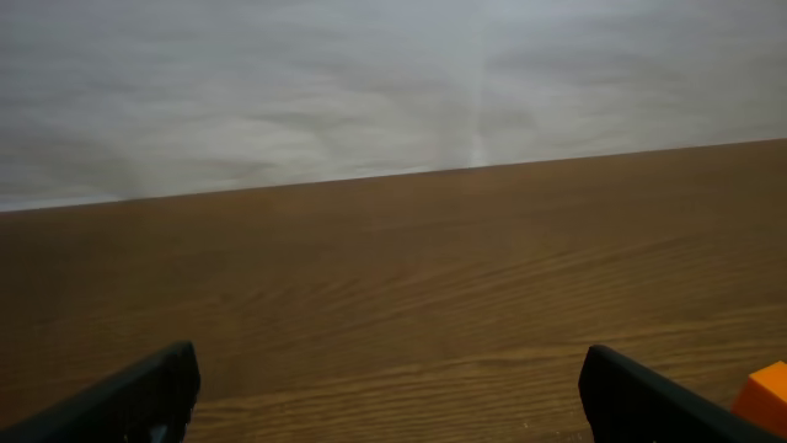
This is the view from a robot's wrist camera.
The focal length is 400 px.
> What distance along the pointing axis separates the jaws from the orange cube near (765, 396)? Use millimeters. Digits only.
89
> Work out how much the end effector should move sideways and vertically to point at the orange cube near (765, 396). Use millimeters.
197 to the right, then 102 down
